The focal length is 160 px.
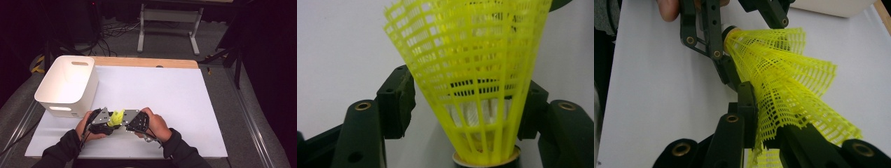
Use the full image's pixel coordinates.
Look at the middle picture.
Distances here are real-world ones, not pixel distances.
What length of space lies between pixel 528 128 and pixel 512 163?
0.077ft

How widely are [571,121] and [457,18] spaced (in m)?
0.059

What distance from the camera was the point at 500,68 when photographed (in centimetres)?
6.2

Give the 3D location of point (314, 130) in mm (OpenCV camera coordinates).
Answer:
(-115, 40, 140)

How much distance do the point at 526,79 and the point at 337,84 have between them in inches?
6.80

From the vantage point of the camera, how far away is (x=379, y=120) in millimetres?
69

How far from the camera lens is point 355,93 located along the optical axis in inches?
6.03

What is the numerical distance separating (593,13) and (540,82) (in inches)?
3.88

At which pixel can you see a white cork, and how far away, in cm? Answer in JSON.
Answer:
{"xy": [471, 115], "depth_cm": 6.8}

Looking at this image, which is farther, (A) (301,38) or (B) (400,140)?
(A) (301,38)

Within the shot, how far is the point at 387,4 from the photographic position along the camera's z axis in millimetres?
225

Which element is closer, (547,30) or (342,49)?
(547,30)

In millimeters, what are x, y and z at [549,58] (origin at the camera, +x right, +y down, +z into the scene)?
(89, -22, 140)

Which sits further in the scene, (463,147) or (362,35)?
(362,35)

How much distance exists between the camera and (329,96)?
15.7 cm

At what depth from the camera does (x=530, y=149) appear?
10.5cm

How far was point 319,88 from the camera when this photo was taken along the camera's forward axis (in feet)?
0.538

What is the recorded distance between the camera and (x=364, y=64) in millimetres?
171
